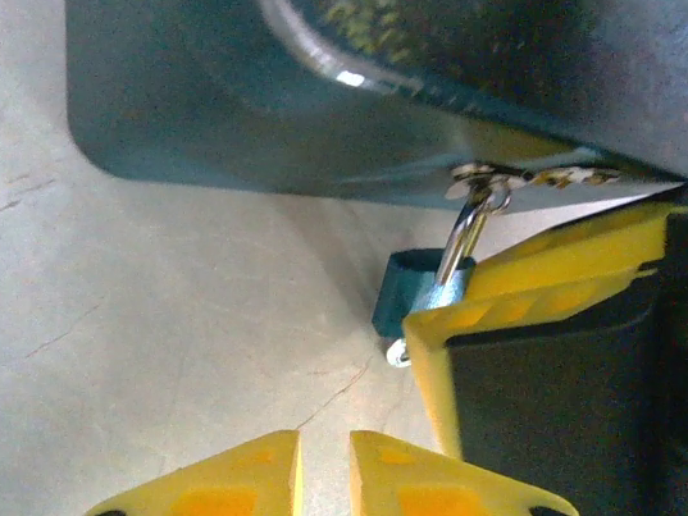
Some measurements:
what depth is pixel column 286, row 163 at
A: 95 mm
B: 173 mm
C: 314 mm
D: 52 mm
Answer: A
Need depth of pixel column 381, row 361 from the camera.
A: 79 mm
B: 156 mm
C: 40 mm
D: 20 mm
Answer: B
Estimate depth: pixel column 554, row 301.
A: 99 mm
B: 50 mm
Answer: A
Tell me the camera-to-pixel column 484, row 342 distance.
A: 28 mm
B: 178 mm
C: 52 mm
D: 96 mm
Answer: D
